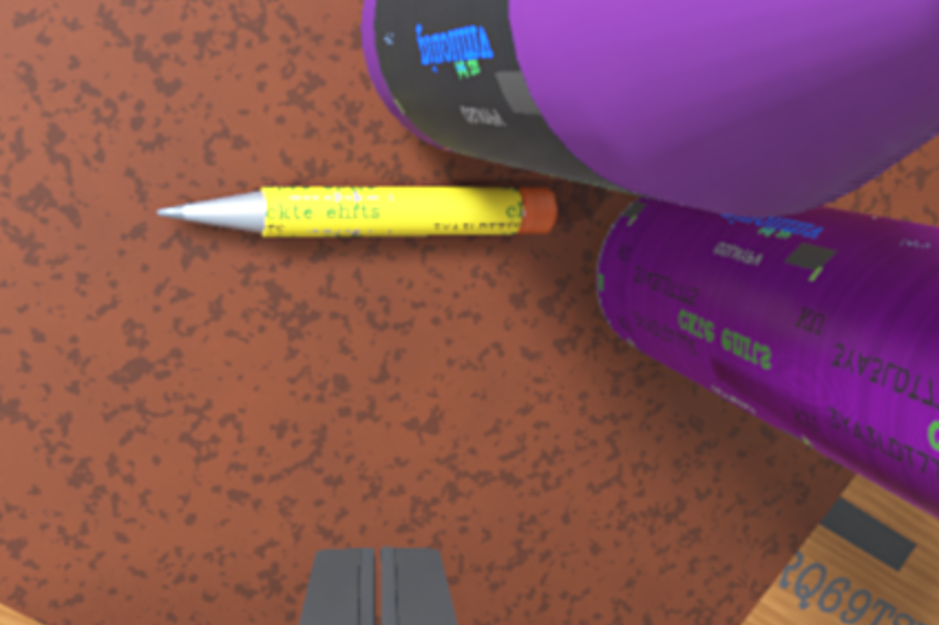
Measure how far pixel column 239, row 579 is from the gripper's fingertips. Measure in mm. Format: JSON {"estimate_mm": 132}
Measure how far the can at column 880, row 354 is from the gripper's fingertips. Measure in mm. Format: JSON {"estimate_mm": 95}
Measure how far the marker at column 378, row 210 is from the gripper's fingertips. Measure in mm. Format: JSON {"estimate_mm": 109}
Measure how far pixel column 363, row 239 is from the gripper's fingertips. Measure in mm. Format: JSON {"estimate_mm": 118}
